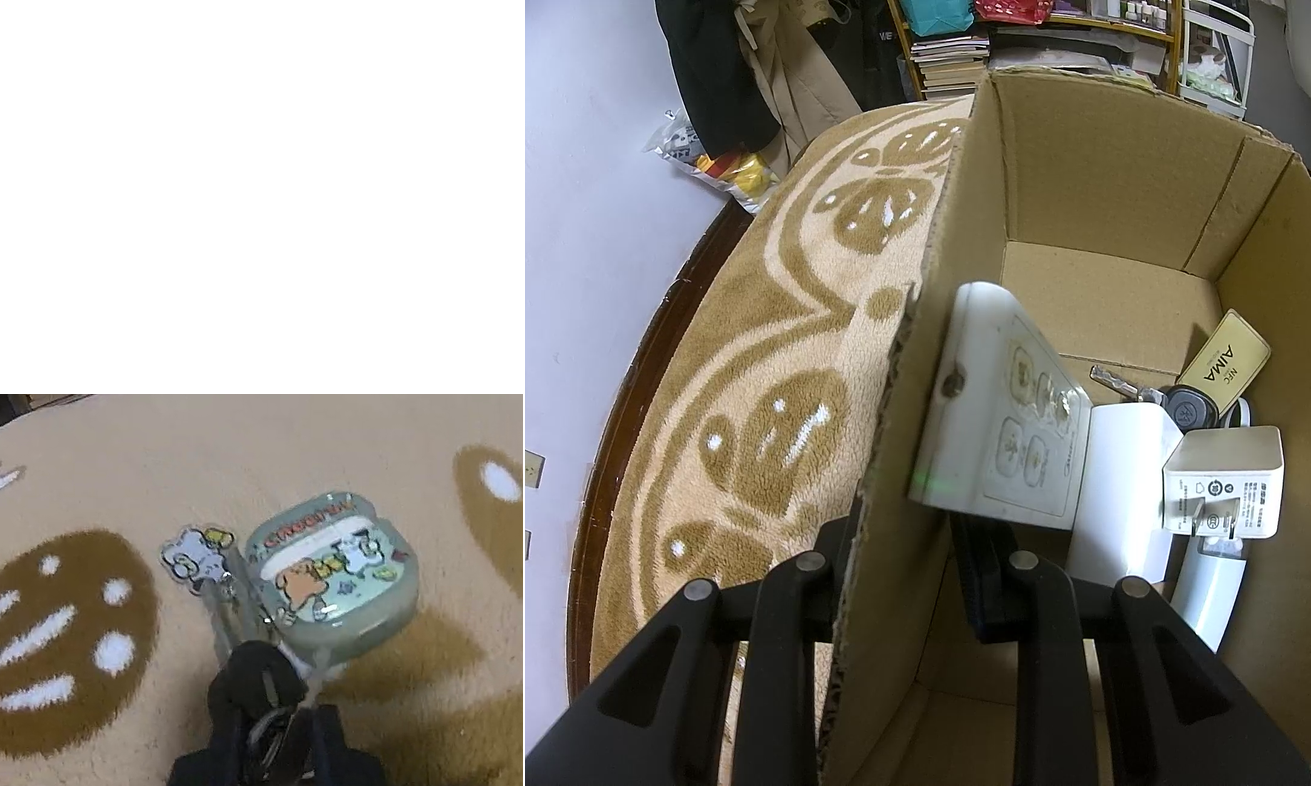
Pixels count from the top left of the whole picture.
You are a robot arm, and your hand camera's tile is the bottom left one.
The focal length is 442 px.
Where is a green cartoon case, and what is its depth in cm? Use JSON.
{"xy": [335, 582], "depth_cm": 14.1}
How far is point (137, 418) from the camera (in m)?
0.283
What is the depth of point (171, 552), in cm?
18.0
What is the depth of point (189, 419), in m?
0.269
